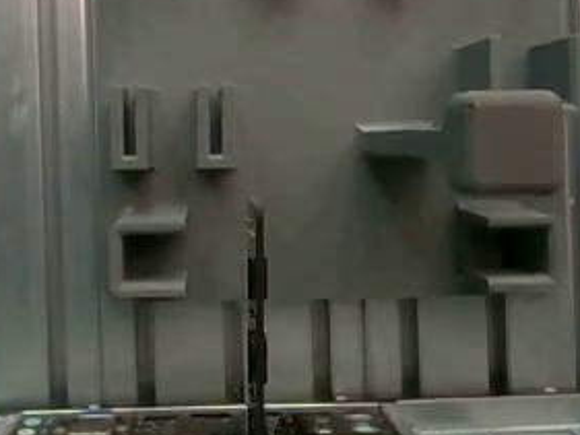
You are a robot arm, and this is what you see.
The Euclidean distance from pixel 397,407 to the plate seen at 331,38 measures 16.3 cm.
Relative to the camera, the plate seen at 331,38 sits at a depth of 35.9 cm.
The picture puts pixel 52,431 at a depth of 32.9 cm.
